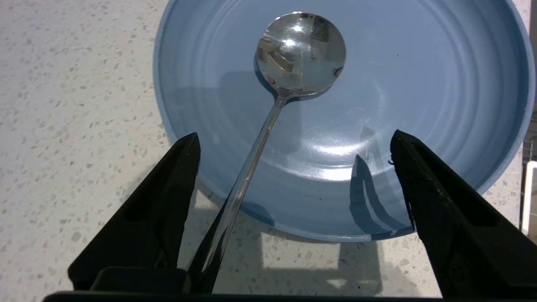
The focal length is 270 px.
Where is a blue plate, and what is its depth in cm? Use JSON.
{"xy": [435, 81], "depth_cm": 15.7}
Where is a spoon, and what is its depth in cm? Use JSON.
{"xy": [301, 44], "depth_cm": 14.9}
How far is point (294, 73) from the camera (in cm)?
15.0
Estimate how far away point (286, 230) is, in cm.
12.1
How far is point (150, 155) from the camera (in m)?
0.161
